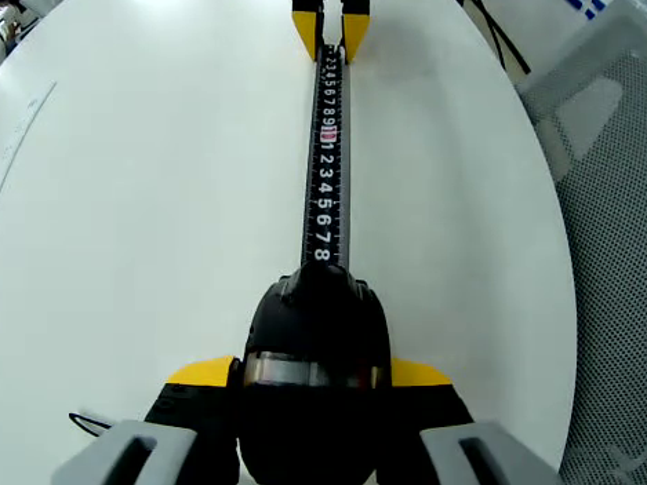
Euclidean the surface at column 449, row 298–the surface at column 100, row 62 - 44.3 cm
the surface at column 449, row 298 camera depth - 15.7 cm
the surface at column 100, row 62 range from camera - 23.0 cm
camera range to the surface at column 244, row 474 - 12.0 cm
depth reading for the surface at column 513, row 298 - 15.8 cm
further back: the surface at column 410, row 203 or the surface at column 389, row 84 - The surface at column 389, row 84
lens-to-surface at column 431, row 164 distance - 18.5 cm
